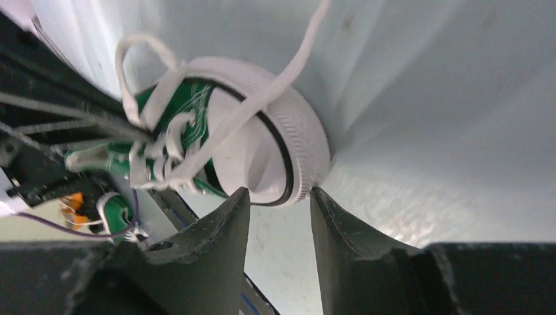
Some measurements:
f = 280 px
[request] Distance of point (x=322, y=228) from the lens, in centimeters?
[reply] 10.7 centimeters
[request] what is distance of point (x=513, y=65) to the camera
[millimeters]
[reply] 82 millimeters
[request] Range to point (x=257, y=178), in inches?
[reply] 5.7 inches
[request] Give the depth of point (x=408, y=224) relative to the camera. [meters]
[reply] 0.137 meters
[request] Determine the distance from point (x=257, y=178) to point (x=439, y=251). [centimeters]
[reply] 11.5 centimeters
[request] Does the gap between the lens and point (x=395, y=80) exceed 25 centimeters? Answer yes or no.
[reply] no
